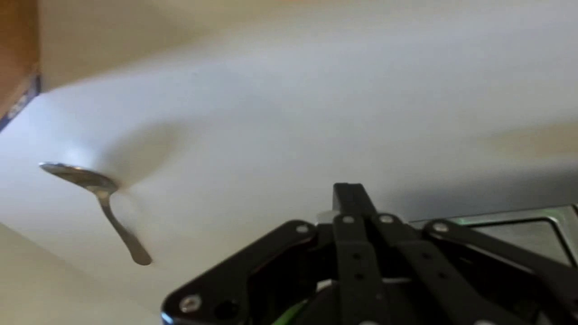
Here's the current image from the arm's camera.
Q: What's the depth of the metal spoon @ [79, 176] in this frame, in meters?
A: I'd say 0.212 meters.
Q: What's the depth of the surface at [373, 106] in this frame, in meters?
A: I'd say 0.158 meters.
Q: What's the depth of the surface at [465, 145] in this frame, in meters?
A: I'd say 0.171 meters.
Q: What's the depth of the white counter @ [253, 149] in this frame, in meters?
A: I'd say 0.187 meters.
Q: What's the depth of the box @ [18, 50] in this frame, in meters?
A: I'd say 0.137 meters.
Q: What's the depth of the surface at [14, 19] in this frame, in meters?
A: I'd say 0.126 meters.
